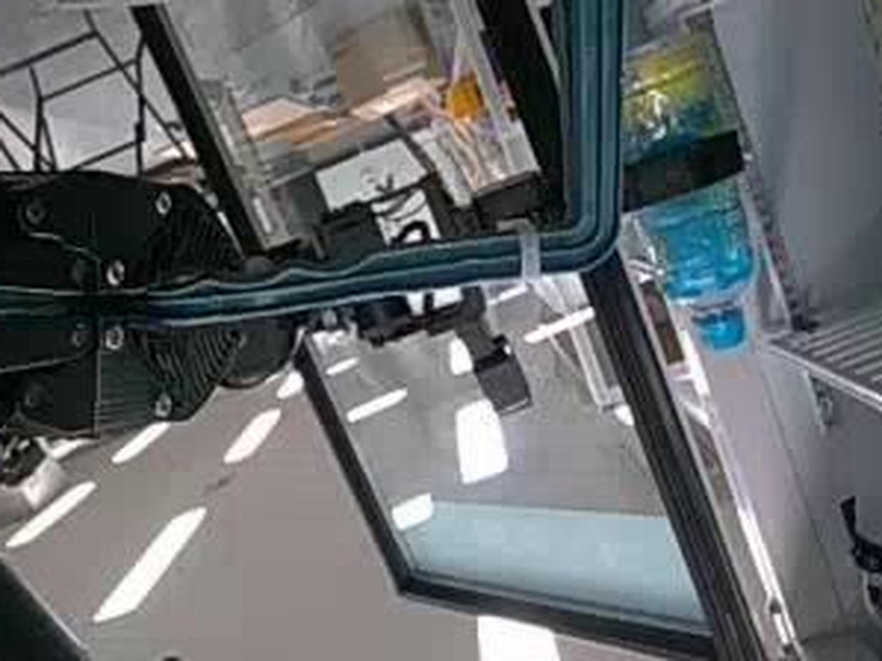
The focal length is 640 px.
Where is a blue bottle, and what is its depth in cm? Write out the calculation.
Position in the image: (691, 225)
Edges: (663, 286), (752, 255)
Apparent size = sqrt((752 - 663)**2 + (286 - 255)**2) = 94 px
Actual size ~ 5.8 cm
Distance from the camera = focal length * actual size / apparent size = 640 * 5.8 / 94 = 39.5 cm
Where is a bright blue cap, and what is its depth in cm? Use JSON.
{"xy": [721, 326], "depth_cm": 43.5}
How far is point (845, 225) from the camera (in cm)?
53.4
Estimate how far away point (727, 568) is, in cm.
59.7
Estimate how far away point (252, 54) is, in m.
0.829
